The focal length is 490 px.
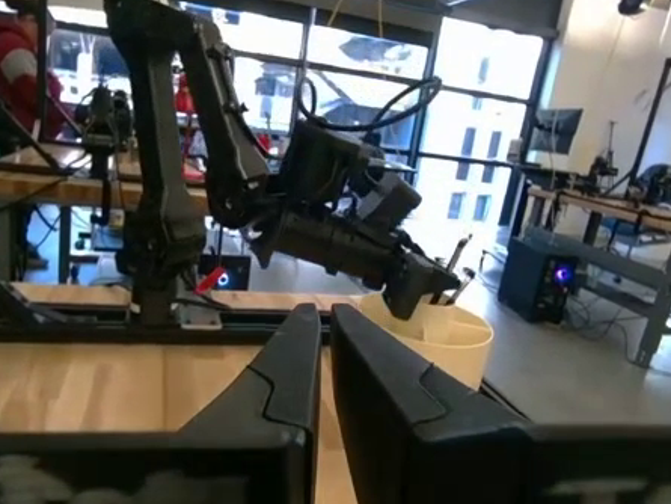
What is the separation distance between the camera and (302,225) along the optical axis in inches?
18.44

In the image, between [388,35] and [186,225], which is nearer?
[186,225]

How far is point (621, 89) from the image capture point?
16.817 ft

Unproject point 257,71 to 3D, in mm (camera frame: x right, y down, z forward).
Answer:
(-710, -1618, 4323)

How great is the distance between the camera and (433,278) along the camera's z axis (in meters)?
0.486

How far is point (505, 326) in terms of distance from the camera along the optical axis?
3249 mm

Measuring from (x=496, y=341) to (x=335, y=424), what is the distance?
8.801ft

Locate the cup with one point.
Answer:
(441, 347)

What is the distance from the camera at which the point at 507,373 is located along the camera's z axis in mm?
2605

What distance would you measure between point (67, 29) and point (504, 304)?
362.8 cm

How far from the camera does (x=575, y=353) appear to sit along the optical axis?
2.994 meters

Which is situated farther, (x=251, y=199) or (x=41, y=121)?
(x=41, y=121)

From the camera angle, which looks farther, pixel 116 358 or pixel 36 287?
pixel 36 287

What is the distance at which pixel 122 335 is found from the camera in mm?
559

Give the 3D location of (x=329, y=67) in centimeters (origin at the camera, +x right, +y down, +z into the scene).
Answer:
(-6.6, -171.6, 453.7)

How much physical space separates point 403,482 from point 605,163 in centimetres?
399.7

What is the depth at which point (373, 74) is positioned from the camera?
15.356ft

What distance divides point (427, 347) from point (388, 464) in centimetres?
43.1
